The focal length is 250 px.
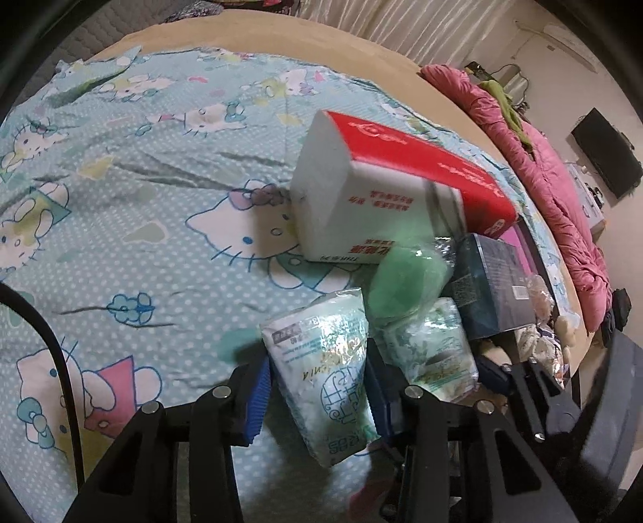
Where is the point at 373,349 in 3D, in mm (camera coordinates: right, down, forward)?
(25, 31, 108)

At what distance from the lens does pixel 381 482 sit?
11.6 centimetres

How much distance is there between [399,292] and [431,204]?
0.06 m

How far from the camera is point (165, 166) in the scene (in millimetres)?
151

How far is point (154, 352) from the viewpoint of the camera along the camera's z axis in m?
0.10

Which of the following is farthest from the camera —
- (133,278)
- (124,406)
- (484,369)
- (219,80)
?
(219,80)

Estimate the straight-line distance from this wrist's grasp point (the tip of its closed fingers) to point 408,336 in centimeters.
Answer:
5.7

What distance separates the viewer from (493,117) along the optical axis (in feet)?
2.06

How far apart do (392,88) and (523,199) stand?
1.424 feet

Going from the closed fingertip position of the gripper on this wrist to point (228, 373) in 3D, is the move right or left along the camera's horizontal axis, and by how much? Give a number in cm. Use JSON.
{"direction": "left", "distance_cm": 4.7}

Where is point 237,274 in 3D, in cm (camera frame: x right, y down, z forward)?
(-4.9, -0.4, 14.2)

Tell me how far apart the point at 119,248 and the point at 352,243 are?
0.494 ft

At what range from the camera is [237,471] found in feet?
0.31

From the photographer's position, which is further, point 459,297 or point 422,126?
point 422,126

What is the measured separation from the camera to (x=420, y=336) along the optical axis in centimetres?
14.3

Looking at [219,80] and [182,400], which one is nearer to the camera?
[182,400]

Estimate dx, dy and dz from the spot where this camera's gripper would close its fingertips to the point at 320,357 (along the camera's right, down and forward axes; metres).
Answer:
(0.001, -0.003, -0.031)

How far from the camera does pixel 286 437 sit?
114 millimetres

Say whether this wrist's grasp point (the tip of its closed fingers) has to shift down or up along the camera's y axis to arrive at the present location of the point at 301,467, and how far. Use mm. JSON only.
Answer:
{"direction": "down", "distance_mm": 67}

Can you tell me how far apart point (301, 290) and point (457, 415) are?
0.375ft

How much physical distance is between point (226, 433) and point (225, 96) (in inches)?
12.90

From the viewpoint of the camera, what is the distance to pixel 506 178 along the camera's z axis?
1.629 feet

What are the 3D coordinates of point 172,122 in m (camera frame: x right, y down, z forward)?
(-0.142, -0.154, 0.170)

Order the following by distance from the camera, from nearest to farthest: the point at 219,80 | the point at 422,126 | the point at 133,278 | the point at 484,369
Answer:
the point at 133,278 → the point at 484,369 → the point at 219,80 → the point at 422,126

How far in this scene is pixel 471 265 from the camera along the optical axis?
15.0cm

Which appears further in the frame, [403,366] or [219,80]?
[219,80]

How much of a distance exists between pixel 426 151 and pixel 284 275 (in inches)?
5.02
